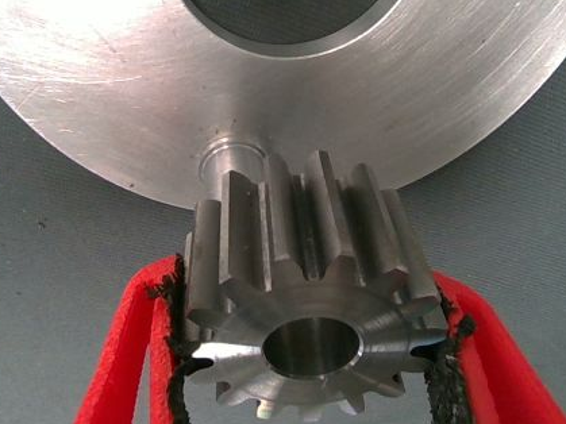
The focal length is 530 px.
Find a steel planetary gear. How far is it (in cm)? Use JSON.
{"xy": [312, 301], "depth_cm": 7.5}
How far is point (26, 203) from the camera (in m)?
0.132
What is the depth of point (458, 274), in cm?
16.6
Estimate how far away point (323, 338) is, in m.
0.084
